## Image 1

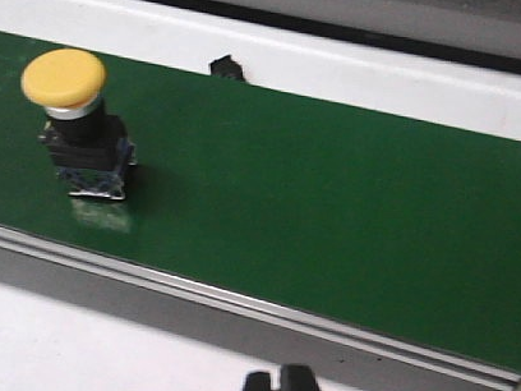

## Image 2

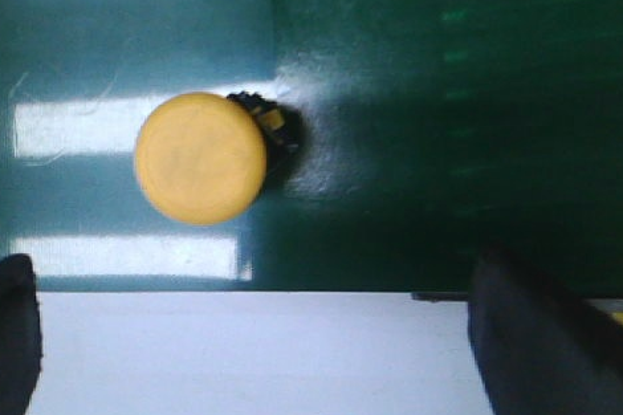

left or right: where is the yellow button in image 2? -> Left
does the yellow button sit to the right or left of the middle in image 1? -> Left
